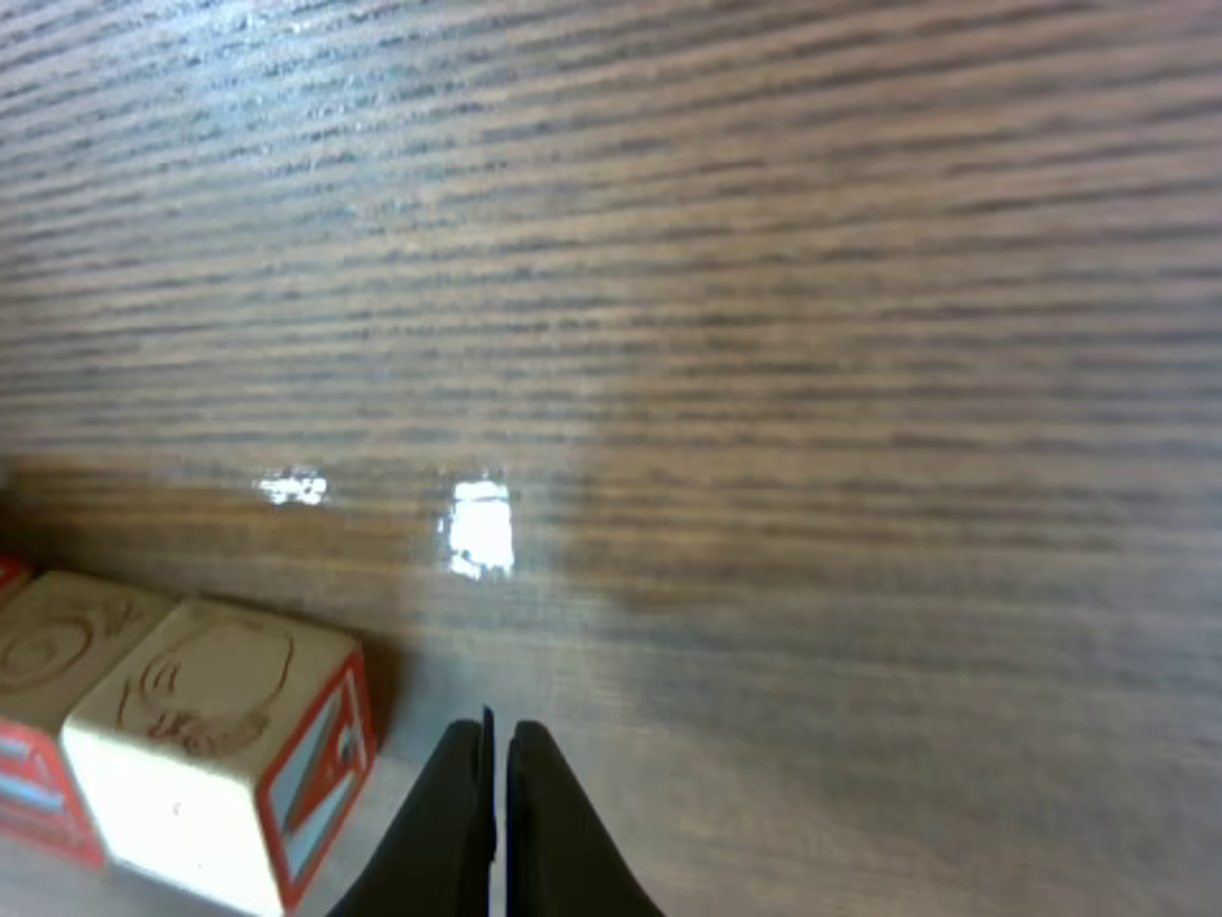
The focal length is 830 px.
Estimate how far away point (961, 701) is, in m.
0.10
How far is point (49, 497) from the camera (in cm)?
13.2
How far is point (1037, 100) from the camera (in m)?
0.07
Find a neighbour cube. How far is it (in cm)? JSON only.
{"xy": [215, 739], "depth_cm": 10.6}
